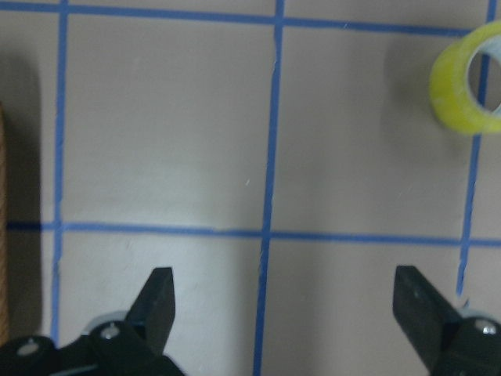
the tape near (458, 109) distance from lens	37.9 cm.
the tape near (458, 109) left or right of hand	Right.
